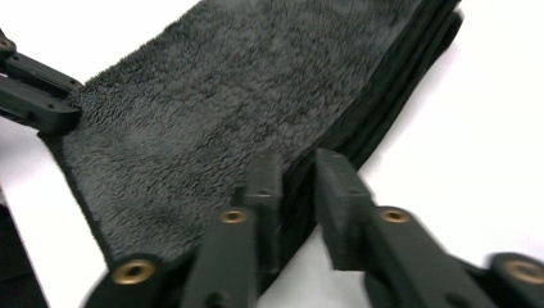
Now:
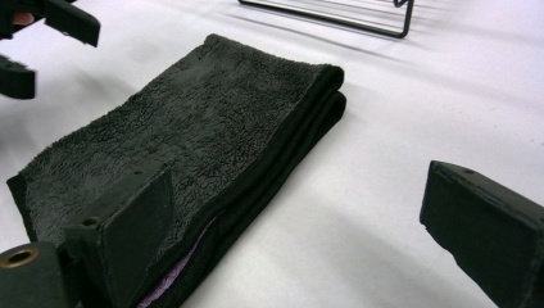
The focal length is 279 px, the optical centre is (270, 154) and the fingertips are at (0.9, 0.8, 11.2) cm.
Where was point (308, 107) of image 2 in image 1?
[424, 27]
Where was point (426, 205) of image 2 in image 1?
out of view
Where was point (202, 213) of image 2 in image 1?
[295, 169]
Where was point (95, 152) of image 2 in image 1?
[136, 96]
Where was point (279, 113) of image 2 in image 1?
[375, 41]
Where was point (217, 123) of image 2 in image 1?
[292, 56]
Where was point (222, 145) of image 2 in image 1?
[305, 83]
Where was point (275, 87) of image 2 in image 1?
[361, 9]
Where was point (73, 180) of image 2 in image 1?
[116, 132]
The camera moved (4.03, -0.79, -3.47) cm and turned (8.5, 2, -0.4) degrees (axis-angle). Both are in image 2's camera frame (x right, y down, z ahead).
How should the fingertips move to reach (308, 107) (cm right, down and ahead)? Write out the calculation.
Same point in image 1: (424, 27)
Lens distortion: small
Without the rotation = (424, 27) rotated by (-8.5, -2, 0.4) degrees = (405, 77)
Shift in x = 405 - 308 = 97 px
Pixels from centre = 405 - 270 = 135 px
Depth = (focal length * move right - pixels from centre * move ahead) / shift = (279 * 4.03 - 135 * (-3.47)) / 97 = (1124.37 - (-468.45)) / 97 = 1592.82 / 97 = 16.4 cm
Right of the camera = (x - centre x) * depth / focal length = (308 - 270) * 16.4 / 279 = 2.2 cm
Down from the camera = (y - centre y) * depth / focal length = (107 - 154) * 16.4 / 279 = -2.8 cm
From the fingertips = (right, down, depth) - fingertips = (2.2, -2.8, 16.4) - (0.9, 0.8, 11.2) = (1.3, -3.6, 5.2) cm
Between the fingers? no
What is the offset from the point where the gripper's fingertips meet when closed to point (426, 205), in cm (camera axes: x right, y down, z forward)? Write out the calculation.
Same point in image 1: out of view, so can't triangulate
Depth by eye ≈ 9.2 cm
Right of the camera = (x - centre x) * depth / focal length = (426 - 270) * 9.2 / 279 = 5.1 cm
Down from the camera = (y - centre y) * depth / focal length = (205 - 154) * 9.2 / 279 = 1.7 cm
From the fingertips = (right, down, depth) - fingertips = (5.1, 1.7, 9.2) - (0.9, 0.8, 11.2) = (4.2, 0.9, -2.0) cm
Between the fingers? maybe
